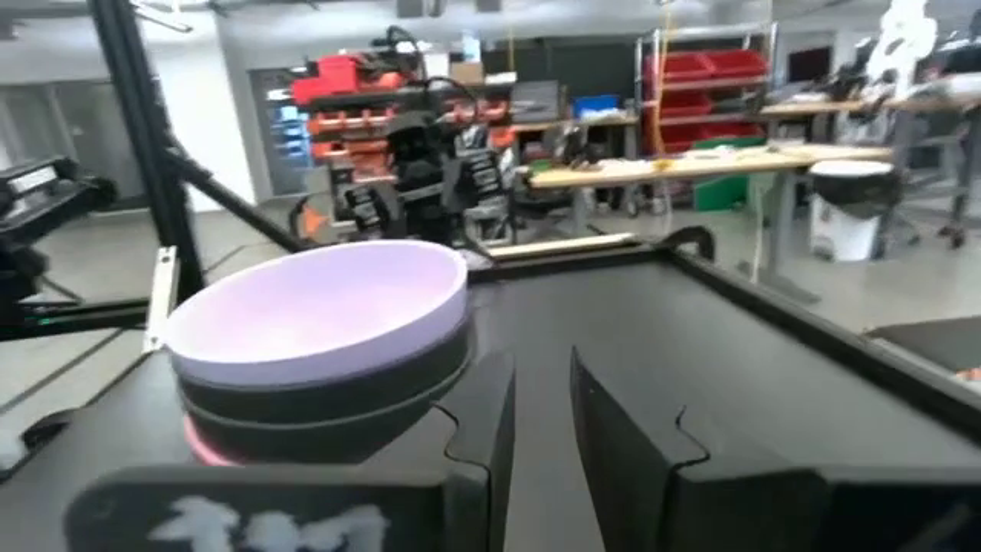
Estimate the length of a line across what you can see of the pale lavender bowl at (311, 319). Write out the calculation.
Real span: about 13.1 cm
Edge pixels: (169, 348), (464, 286)
Span in pixels = sqrt((464 - 169)^2 + (348 - 286)^2) = 301 px
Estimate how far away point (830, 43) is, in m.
4.598
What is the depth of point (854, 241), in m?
3.326
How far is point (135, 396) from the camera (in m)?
0.511
